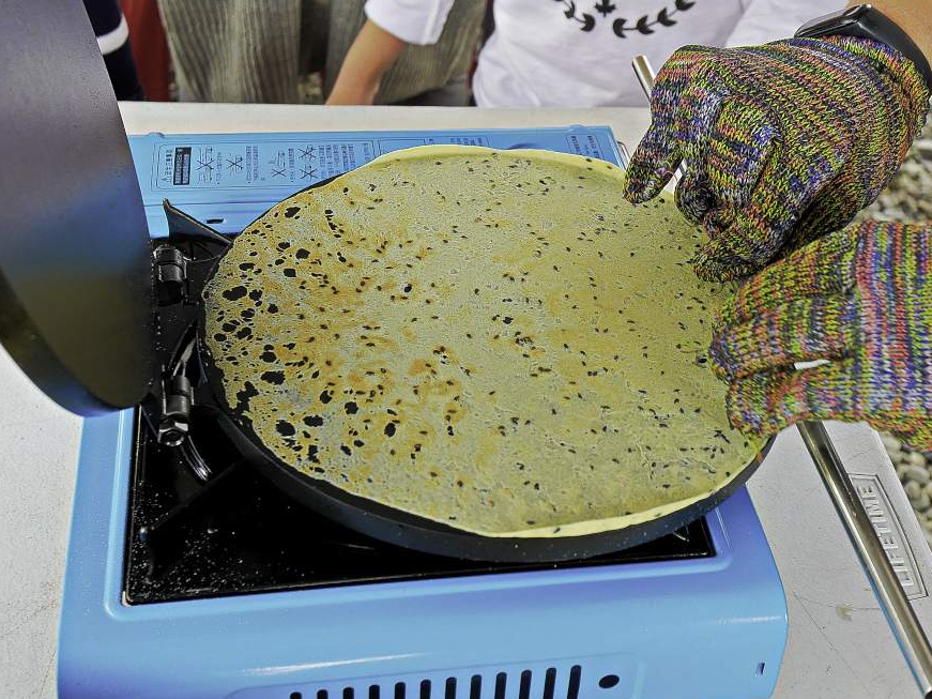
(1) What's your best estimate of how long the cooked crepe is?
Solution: It comes to about 28.3 cm.
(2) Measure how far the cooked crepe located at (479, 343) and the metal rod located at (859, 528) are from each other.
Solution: 19.9 cm or so.
